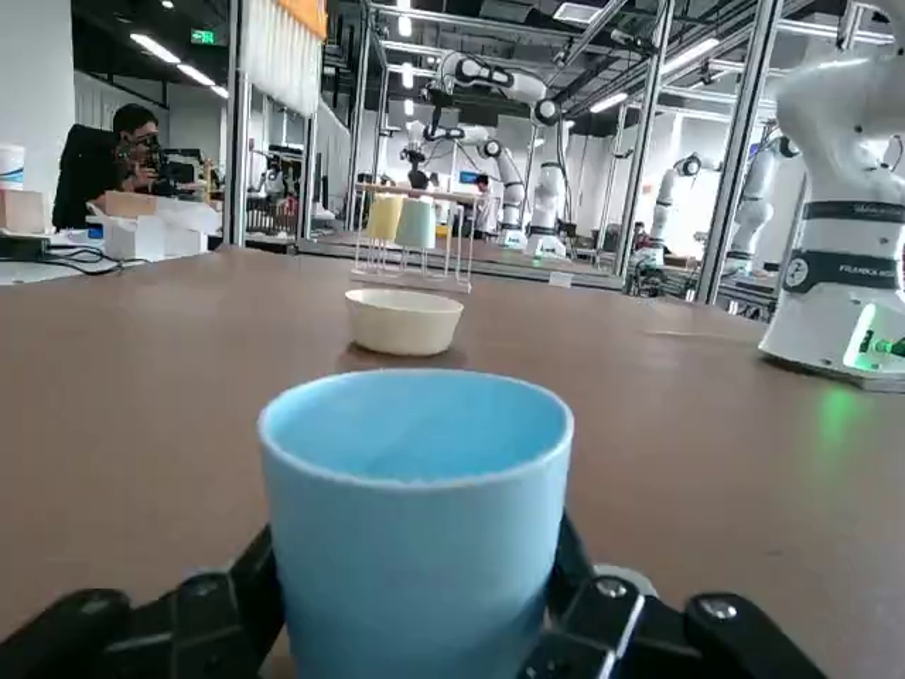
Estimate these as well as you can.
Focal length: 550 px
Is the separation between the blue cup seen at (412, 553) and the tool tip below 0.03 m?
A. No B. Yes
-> A
